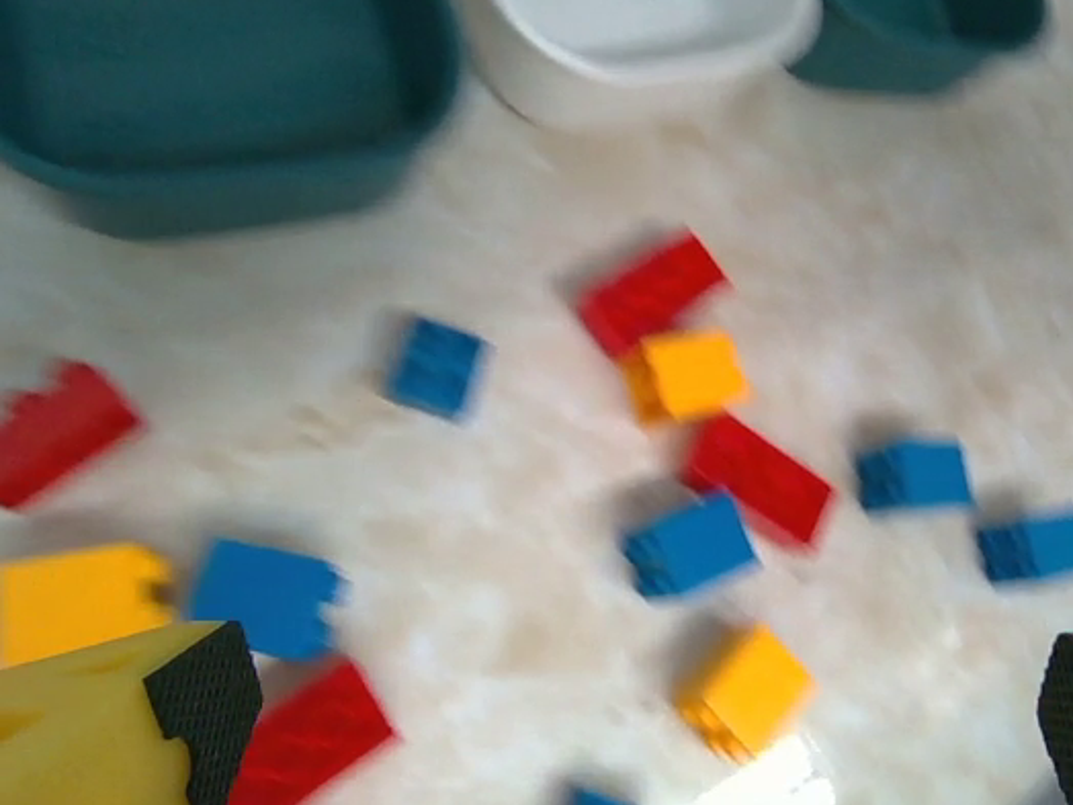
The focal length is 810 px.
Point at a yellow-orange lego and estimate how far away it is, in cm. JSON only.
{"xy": [748, 695], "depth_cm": 30.5}
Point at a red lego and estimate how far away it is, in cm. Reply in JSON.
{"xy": [734, 459], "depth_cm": 34.5}
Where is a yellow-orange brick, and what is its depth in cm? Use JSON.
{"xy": [684, 375], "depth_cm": 33.6}
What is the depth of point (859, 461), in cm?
39.2
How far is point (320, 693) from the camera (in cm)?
26.1
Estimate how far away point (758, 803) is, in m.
0.33
